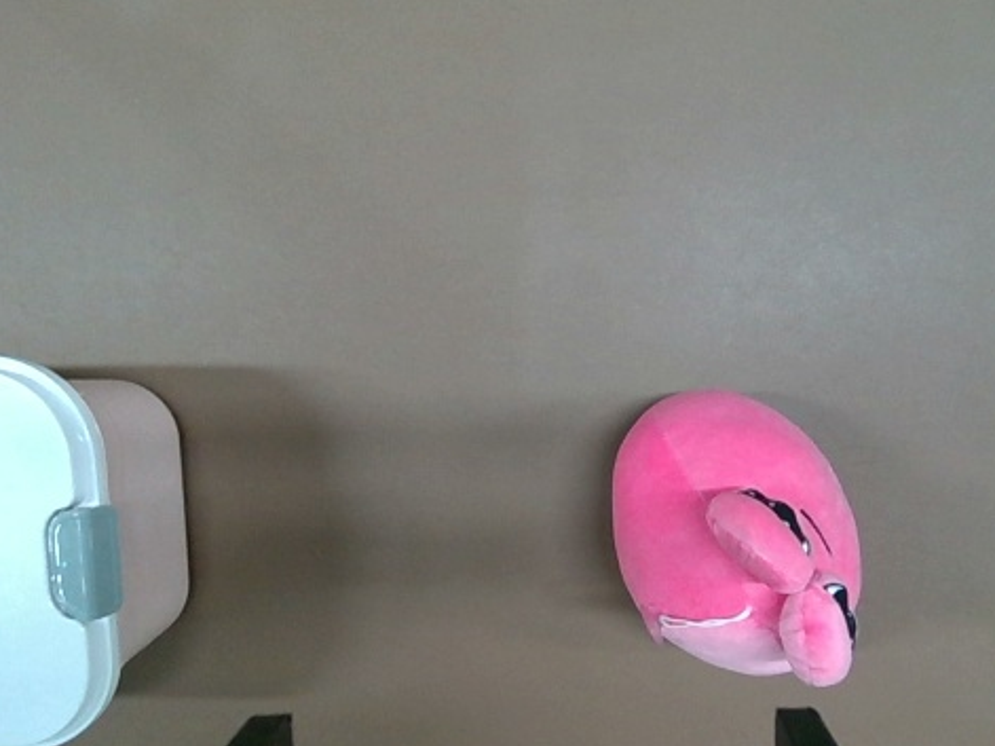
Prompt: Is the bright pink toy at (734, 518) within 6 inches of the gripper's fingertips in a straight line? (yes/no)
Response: no

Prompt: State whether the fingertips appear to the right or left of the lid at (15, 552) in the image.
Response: right

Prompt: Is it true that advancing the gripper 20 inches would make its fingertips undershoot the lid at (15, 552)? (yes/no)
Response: no

